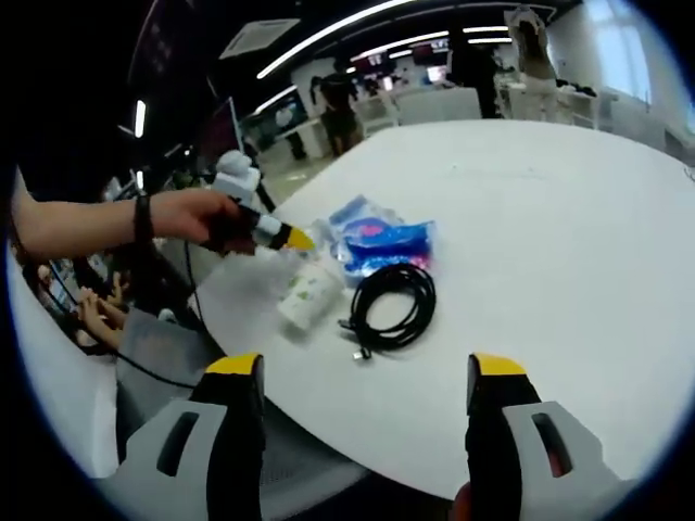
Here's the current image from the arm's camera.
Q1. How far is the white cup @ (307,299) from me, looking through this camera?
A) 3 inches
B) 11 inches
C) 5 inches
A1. B) 11 inches

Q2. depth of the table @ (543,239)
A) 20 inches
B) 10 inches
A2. B) 10 inches

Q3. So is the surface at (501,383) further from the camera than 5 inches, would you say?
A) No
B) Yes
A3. A) No

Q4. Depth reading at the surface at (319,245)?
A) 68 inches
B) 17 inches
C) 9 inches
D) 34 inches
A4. B) 17 inches

